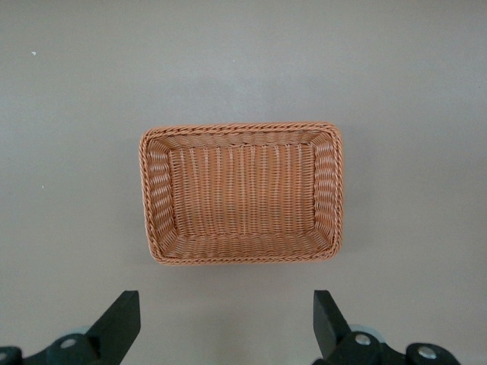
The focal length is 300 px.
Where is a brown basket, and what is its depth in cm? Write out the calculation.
Position in the image: (237, 193)
Edge pixels: (143, 196), (341, 190)
Span in the image = √((341 - 143)² + (196 - 190)²) = 198 px
Actual span ≈ 33.9 cm
Distance = focal length · actual span / span in the image = 300 · 33.9 / 198 = 51.4 cm
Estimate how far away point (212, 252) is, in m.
0.54
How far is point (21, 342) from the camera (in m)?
0.62
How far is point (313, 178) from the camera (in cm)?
56.3
